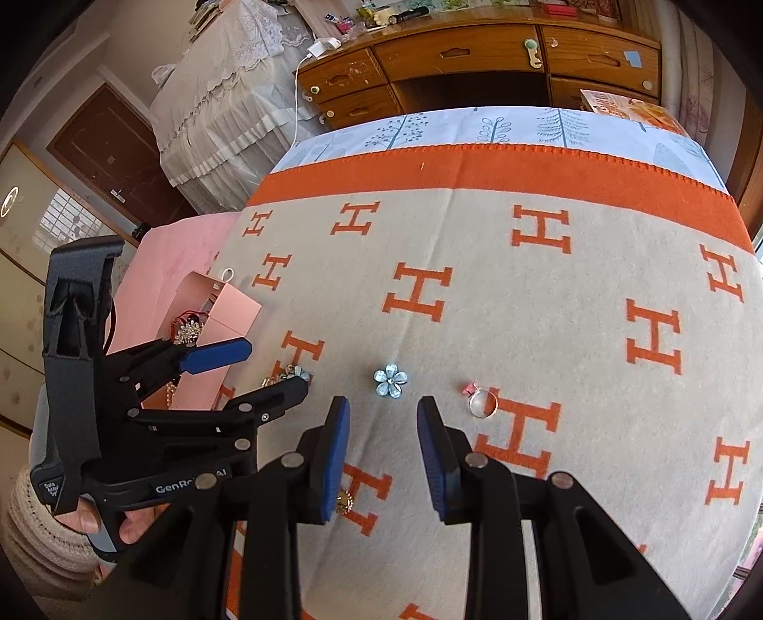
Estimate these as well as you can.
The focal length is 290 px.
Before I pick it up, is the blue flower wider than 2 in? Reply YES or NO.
NO.
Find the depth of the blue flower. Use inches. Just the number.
7.3
